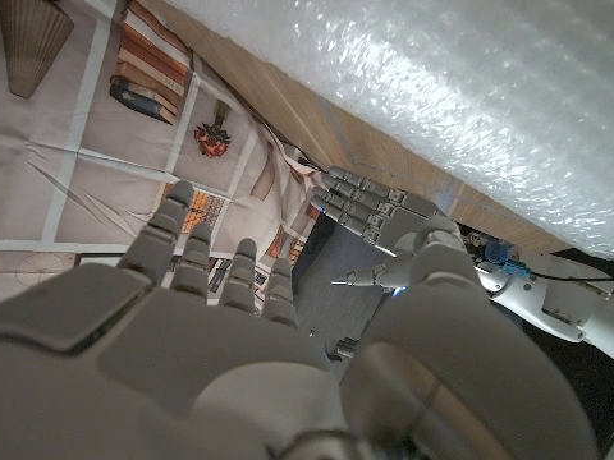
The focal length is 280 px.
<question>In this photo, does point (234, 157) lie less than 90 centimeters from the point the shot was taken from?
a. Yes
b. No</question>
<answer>a</answer>
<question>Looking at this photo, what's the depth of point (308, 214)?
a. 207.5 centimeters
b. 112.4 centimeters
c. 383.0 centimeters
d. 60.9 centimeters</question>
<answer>b</answer>
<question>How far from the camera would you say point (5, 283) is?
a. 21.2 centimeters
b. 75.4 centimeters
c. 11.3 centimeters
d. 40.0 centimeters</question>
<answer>d</answer>
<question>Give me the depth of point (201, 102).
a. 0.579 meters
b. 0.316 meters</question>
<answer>a</answer>
